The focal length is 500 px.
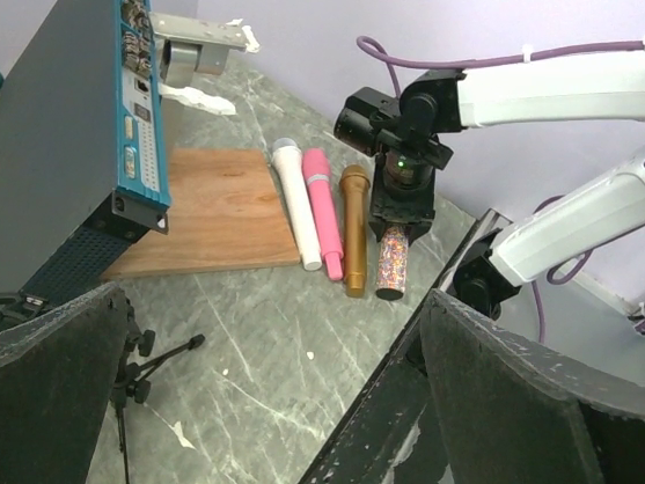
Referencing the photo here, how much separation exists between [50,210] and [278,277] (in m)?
0.332

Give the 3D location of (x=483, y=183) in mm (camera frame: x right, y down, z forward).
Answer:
(281, -103, 893)

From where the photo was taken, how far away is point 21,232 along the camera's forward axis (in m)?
0.414

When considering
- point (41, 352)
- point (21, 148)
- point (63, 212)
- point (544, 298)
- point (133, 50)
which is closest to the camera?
point (41, 352)

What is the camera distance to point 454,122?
0.518 m

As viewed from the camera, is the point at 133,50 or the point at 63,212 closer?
the point at 63,212

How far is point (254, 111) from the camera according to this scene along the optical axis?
0.880 metres

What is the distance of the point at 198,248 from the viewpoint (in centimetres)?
63.9

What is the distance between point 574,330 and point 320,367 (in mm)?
427

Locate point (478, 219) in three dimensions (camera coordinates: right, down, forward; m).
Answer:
(0.272, -0.040, 0.889)

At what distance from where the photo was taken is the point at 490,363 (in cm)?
9.7

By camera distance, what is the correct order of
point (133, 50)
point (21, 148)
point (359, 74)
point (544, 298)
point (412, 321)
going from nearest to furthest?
point (133, 50) < point (21, 148) < point (412, 321) < point (544, 298) < point (359, 74)

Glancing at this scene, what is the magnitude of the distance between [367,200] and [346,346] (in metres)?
0.252

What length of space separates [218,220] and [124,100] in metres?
0.306

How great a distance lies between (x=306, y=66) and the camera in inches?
37.29

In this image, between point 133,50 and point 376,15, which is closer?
point 133,50

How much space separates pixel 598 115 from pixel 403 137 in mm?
181

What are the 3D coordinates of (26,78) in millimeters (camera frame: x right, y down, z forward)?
(-369, -204, 596)

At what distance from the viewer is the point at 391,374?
0.628 metres

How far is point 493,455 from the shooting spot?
9.6 centimetres

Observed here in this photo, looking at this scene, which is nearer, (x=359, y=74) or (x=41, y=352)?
(x=41, y=352)

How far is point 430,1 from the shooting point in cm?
76.7

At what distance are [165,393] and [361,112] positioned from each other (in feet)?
1.249
